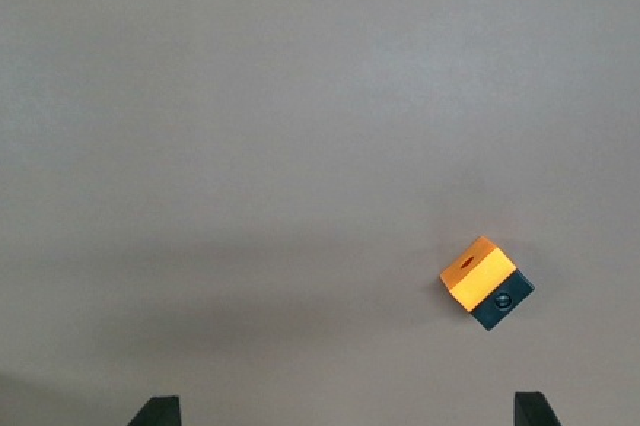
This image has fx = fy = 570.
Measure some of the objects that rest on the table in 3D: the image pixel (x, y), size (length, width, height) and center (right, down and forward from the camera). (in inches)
orange and black block: [483, 279], [2.9, 2.8, 3.0], [7.2, 2.9, 24.8] in

